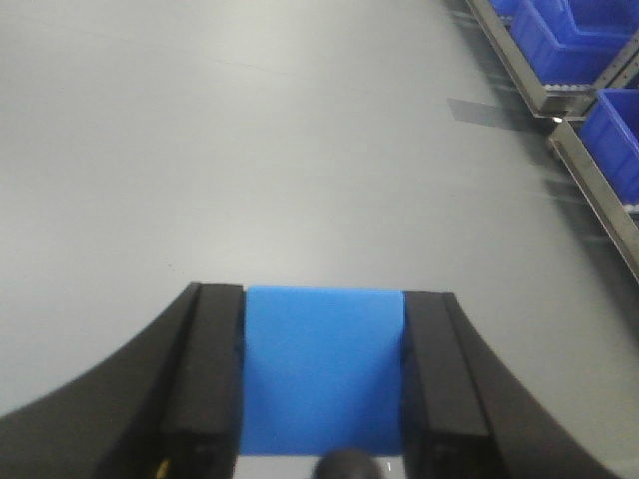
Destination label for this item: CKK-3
How long would a straight line from the bright blue block seen at 321,369 to point 273,22 be, in centimeters? Return JSON. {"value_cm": 218}
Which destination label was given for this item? CKK-3
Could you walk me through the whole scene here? A gripper with dark jaws is holding a bright blue, box-like object at the bottom of the view. Behind it is a broad, plain grey surface. In the upper right corner there are deep blue containers beside metal-coloured rails or edges.
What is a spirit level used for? It's used to check whether a surface is perfectly horizontal or vertical.
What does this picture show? It shows a dark gripper holding a bright blue object above a plain grey surface, with deep blue containers at the upper right.
Please report the distance between the lens and point 409,310. Give it in centimeters. Return JSON. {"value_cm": 11}
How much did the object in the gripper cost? The photo doesn't show its price, so I can't tell.
